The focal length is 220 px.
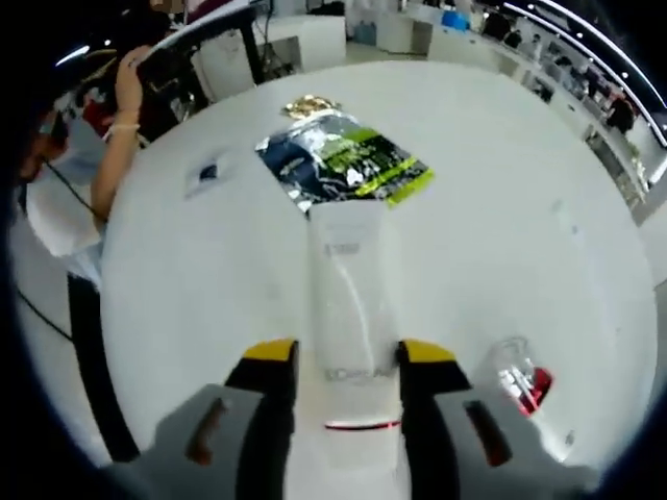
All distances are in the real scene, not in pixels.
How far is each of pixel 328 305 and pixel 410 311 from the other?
5.5 centimetres

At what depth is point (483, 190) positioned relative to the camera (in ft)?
0.605

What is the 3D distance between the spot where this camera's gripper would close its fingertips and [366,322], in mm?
8

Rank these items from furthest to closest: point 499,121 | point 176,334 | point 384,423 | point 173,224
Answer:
point 499,121, point 173,224, point 176,334, point 384,423

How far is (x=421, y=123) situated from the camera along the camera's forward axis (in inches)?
9.11

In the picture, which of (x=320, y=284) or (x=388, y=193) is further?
(x=388, y=193)

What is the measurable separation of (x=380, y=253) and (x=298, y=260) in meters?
0.060

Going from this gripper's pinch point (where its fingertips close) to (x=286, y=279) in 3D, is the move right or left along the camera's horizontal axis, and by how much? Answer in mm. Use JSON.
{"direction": "left", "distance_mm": 54}

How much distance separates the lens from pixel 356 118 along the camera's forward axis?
23.4cm

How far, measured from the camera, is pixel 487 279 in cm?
14.5

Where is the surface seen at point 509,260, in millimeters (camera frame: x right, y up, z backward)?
(141, -14, -152)

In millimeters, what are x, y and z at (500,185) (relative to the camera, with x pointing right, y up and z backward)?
(168, 65, -189)

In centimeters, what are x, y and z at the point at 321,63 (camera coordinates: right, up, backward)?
(-21.5, 154.6, -136.2)

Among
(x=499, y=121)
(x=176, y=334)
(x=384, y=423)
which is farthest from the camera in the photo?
(x=499, y=121)

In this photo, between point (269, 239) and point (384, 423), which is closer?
point (384, 423)

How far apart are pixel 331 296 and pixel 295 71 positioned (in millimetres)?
2118

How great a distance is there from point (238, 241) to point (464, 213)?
0.195 metres

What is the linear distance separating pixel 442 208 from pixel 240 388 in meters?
0.187

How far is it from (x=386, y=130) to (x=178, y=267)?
257mm

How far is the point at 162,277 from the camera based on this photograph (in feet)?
0.488

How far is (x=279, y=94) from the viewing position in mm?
278

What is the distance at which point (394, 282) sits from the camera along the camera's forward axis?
5.80 inches

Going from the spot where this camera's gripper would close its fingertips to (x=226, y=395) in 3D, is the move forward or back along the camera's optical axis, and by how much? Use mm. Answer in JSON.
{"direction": "back", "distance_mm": 74}

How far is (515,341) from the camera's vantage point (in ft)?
0.400

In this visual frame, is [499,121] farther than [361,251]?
Yes

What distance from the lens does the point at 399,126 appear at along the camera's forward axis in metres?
0.227

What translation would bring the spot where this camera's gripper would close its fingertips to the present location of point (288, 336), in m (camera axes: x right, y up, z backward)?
(-0.050, -0.006, -0.004)
